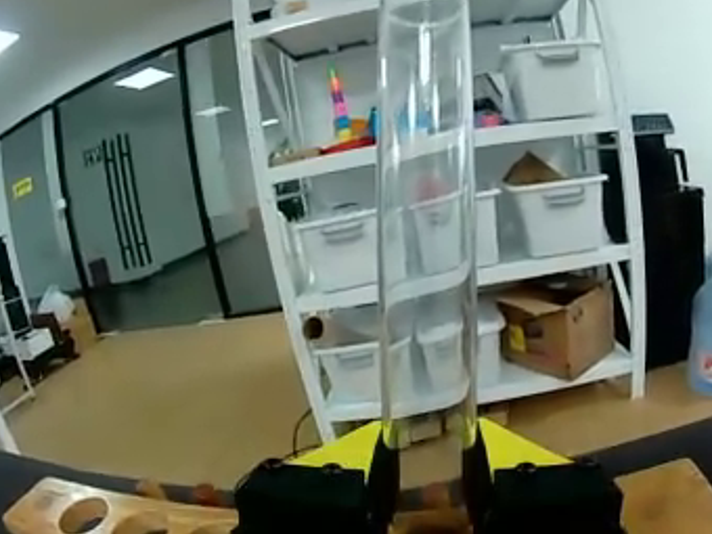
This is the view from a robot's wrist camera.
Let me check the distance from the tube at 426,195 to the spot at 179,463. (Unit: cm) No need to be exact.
191 centimetres
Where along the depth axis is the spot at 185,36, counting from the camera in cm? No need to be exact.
294 centimetres
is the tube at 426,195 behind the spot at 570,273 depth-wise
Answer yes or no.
No
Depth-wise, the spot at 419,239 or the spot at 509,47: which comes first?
The spot at 419,239
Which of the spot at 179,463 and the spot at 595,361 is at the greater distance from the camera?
The spot at 179,463
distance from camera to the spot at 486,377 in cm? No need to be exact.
138 centimetres
